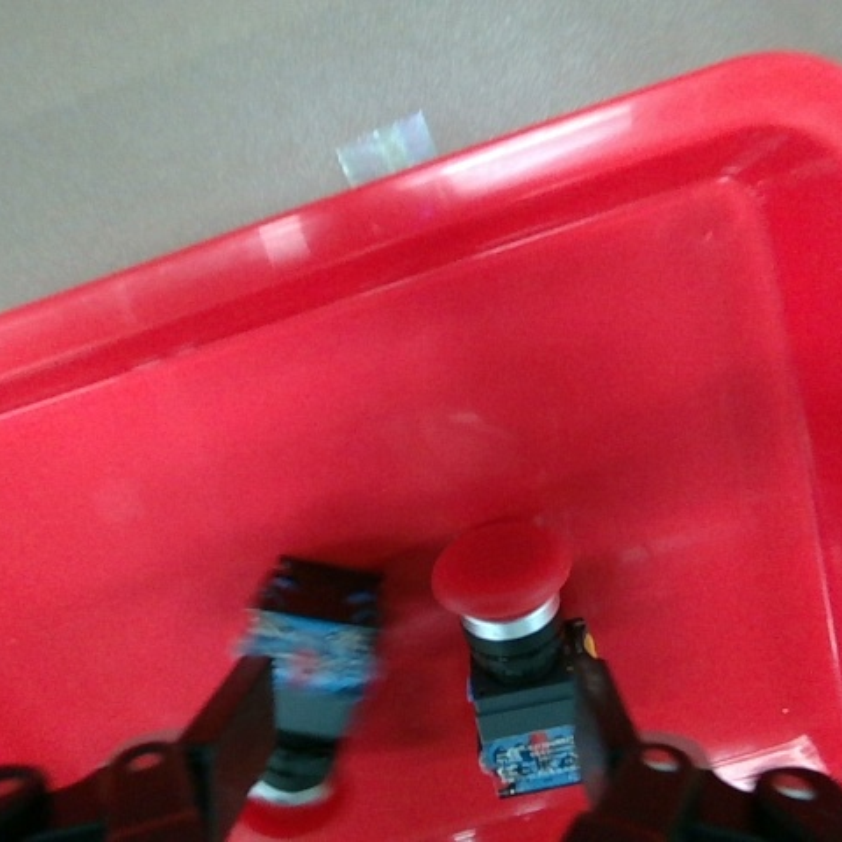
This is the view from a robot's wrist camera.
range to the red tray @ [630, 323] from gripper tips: 10.8 centimeters
